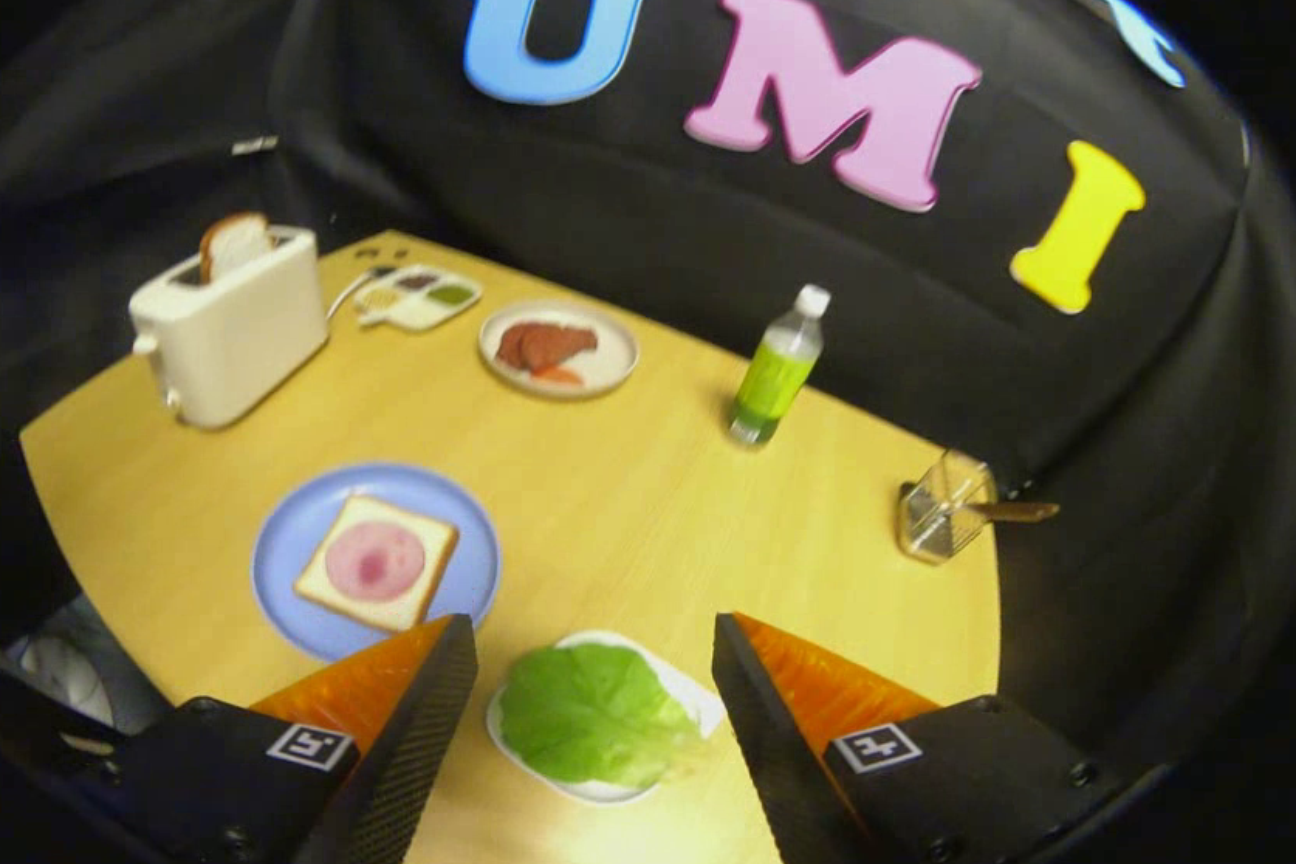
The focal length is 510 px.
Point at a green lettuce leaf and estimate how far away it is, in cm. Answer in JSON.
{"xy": [592, 714], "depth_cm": 28.1}
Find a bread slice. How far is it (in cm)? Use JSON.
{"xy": [398, 613], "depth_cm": 31.1}
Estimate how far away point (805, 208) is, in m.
0.609
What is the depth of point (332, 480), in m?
0.383
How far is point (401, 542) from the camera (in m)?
0.351
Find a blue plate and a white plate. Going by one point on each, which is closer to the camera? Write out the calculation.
Blue plate: at (293, 528), depth ≈ 34.2 cm
White plate: at (613, 338), depth ≈ 67.1 cm
Comparison: 34.2 < 67.1
Answer: blue plate
